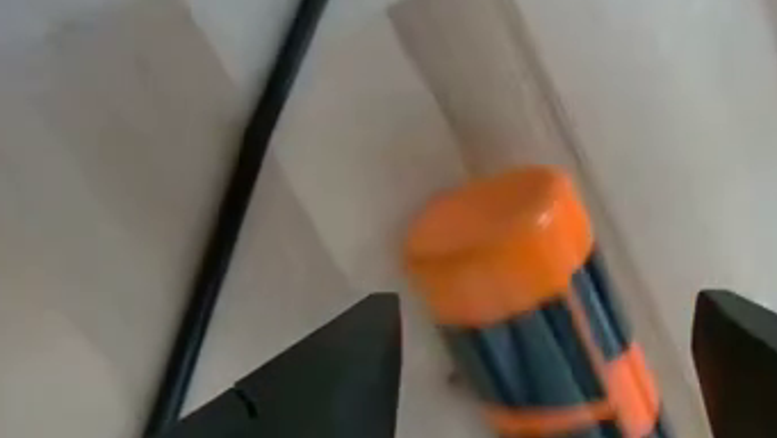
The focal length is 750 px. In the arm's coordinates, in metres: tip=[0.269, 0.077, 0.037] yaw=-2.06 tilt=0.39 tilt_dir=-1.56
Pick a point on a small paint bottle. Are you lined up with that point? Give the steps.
Small paint bottle: pixel (557, 379)
Where the gripper would land: (514, 291)
Gap right in the image ≈ 0.009 m
Gap up in the image ≈ -0.017 m
Image right, in the arm's axes = (cos(yaw), sin(yaw)) = (cos(-2.06), sin(-2.06)) = (-0.470, -0.883)
Image up, in the arm's axes = (-sin(yaw), cos(yaw)) = (0.883, -0.470)
Move = gap right * image right + gap up * image up = 0.009 * (-0.470, -0.883) + (-0.017) * (0.883, -0.470) = (-0.019, 0.000) m
Goal = tip + move = (0.269, 0.077) + (-0.019, 0.000) = (0.250, 0.077) m
Length of the move = sqrt((-0.019)^2 + 0.000^2) = 0.019 m
Lined up (within 0.02 m)? 0.019 < 0.02, so yes
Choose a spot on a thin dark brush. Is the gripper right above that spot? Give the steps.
Thin dark brush: pixel (238, 197)
Where the gripper would land: (514, 291)
Gap right in the image ≈ -0.043 m
Gap up in the image ≈ 0.015 m
Image right, in the arm's axes = (cos(yaw), sin(yaw)) = (cos(-2.06), sin(-2.06)) = (-0.470, -0.883)
Image up, in the arm's axes = (-sin(yaw), cos(yaw)) = (0.883, -0.470)
Move = gap right * image right + gap up * image up = -0.043 * (-0.470, -0.883) + 0.015 * (0.883, -0.470) = (0.033, 0.031) m
Goal = tip + move = (0.269, 0.077) + (0.033, 0.031) = (0.302, 0.108) m
Length of the move = sqrt(0.033^2 + 0.031^2) = 0.045 m
Lined up (within 0.02 m)? 0.045 >= 0.02, so no
